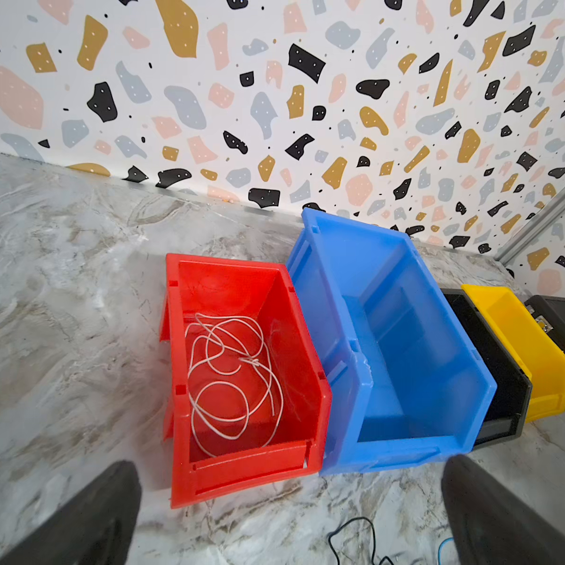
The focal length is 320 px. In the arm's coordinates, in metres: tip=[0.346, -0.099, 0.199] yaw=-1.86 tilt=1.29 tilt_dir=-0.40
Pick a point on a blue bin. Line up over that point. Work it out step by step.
Blue bin: at (413, 387)
Going straight down, the gripper lands: below the picture
Error right in the picture ~ 0.212 m
Error up in the picture ~ 0.156 m
Picture right, in the arm's axes = (cos(yaw), sin(yaw)) = (cos(-1.86), sin(-1.86)) = (-0.285, -0.958)
Picture up, in the arm's axes = (-sin(yaw), cos(yaw)) = (0.958, -0.285)
Move = error right * picture right + error up * picture up = 0.212 * (-0.285, -0.958) + 0.156 * (0.958, -0.285) = (0.089, -0.248) m
Goal = tip + move = (0.346, -0.099) + (0.089, -0.248) = (0.435, -0.347) m
Length of the move = sqrt(0.089**2 + (-0.248)**2) = 0.263 m
Already lined up (within 0.02 m)? 0.263 >= 0.02, so no
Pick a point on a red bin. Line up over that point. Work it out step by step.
Red bin: at (212, 287)
Going straight down, the gripper lands: below the picture
Error right in the picture ~ -0.029 m
Error up in the picture ~ 0.197 m
Picture right, in the arm's axes = (cos(yaw), sin(yaw)) = (cos(-1.86), sin(-1.86)) = (-0.285, -0.958)
Picture up, in the arm's axes = (-sin(yaw), cos(yaw)) = (0.958, -0.285)
Move = error right * picture right + error up * picture up = -0.029 * (-0.285, -0.958) + 0.197 * (0.958, -0.285) = (0.197, -0.028) m
Goal = tip + move = (0.346, -0.099) + (0.197, -0.028) = (0.543, -0.127) m
Length of the move = sqrt(0.197**2 + (-0.028)**2) = 0.199 m
Already lined up (within 0.02 m)? 0.199 >= 0.02, so no
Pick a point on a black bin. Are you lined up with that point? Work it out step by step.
Black bin: at (504, 420)
Going straight down, the gripper lands: below the picture
Error right in the picture ~ 0.322 m
Error up in the picture ~ 0.132 m
Picture right, in the arm's axes = (cos(yaw), sin(yaw)) = (cos(-1.86), sin(-1.86)) = (-0.285, -0.958)
Picture up, in the arm's axes = (-sin(yaw), cos(yaw)) = (0.958, -0.285)
Move = error right * picture right + error up * picture up = 0.322 * (-0.285, -0.958) + 0.132 * (0.958, -0.285) = (0.035, -0.346) m
Goal = tip + move = (0.346, -0.099) + (0.035, -0.346) = (0.381, -0.445) m
Length of the move = sqrt(0.035**2 + (-0.346)**2) = 0.348 m
Lined up (within 0.02 m)? 0.348 >= 0.02, so no
